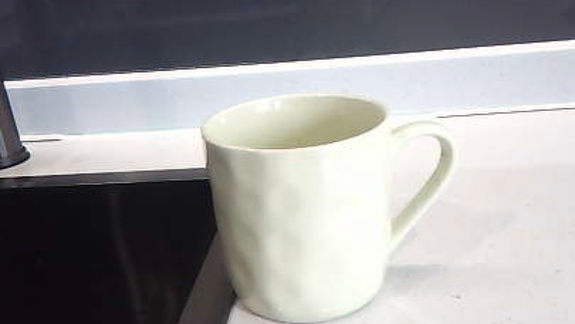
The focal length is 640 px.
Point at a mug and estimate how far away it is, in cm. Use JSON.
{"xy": [298, 162], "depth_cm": 27.0}
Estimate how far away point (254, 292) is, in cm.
31.3
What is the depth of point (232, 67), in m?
0.589
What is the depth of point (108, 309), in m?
0.542
